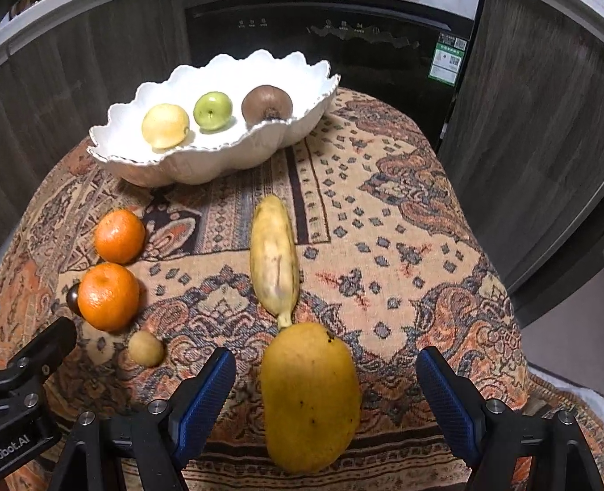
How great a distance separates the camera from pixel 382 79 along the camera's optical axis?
39.9 cm

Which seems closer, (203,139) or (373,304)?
(373,304)

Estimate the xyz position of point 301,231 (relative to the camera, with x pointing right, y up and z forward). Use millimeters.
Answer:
(0, 10, 209)

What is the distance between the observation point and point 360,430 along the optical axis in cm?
12.1

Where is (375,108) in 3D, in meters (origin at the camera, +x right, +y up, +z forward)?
(0.099, 0.197, 0.347)

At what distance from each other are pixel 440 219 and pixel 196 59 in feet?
2.161

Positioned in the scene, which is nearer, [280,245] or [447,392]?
[447,392]

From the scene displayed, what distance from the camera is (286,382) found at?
0.372 feet

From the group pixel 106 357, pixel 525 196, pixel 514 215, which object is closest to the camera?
pixel 106 357

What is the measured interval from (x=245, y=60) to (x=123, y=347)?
39.5cm

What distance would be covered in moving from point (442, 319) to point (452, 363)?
0.101 feet

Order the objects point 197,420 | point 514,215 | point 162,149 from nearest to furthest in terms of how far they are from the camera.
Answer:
point 197,420 → point 162,149 → point 514,215

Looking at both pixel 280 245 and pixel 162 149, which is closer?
pixel 280 245

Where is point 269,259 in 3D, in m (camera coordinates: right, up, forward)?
(-0.019, -0.008, 0.166)

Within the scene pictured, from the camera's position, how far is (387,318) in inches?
6.37

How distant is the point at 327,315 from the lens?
0.546ft

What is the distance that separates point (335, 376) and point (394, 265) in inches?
3.92

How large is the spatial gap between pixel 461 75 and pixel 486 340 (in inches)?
15.62

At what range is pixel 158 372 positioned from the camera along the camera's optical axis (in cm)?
14.3

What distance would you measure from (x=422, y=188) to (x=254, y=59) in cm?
30.8

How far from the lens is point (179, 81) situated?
0.328m

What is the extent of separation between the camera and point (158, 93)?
31.5 centimetres

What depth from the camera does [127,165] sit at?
6.99 inches
